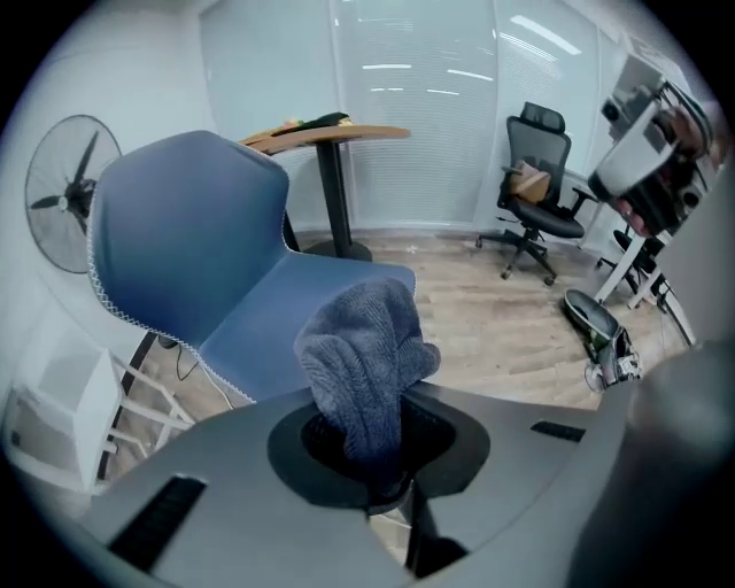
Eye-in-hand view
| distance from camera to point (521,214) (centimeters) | 70.9 |
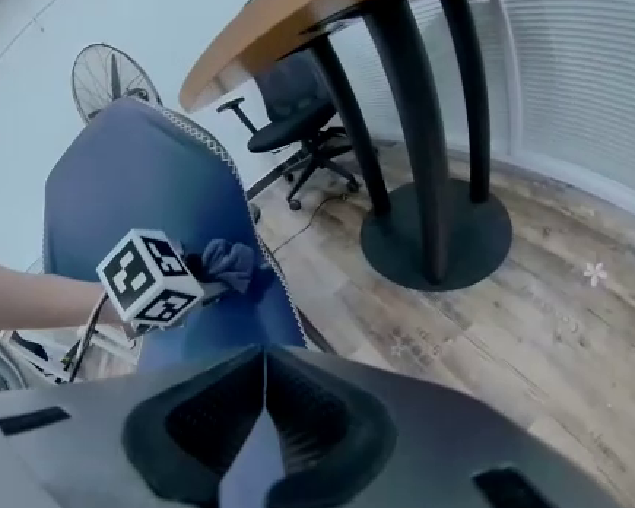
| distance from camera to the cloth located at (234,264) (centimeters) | 31.3 |
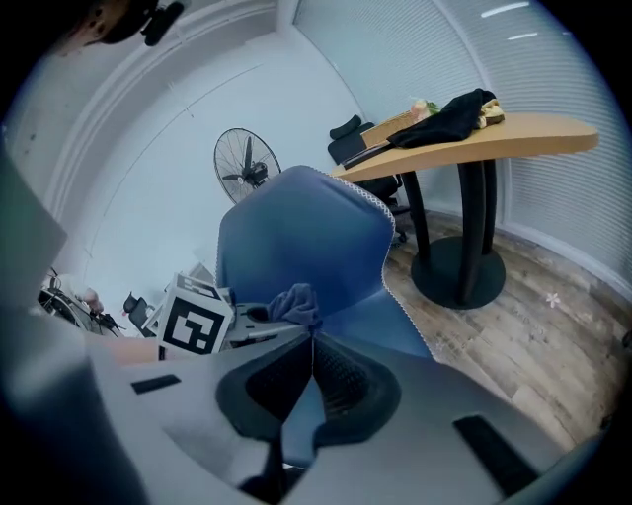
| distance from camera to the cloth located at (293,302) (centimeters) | 21.3 |
